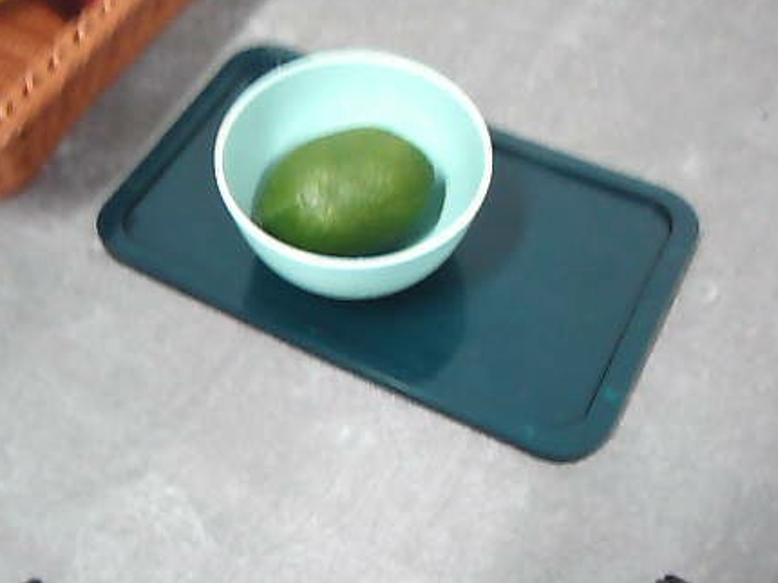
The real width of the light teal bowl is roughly 11.9 centimetres.
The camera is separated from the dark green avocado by 35.1 centimetres.
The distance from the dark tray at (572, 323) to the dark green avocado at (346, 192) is 12.2 centimetres.
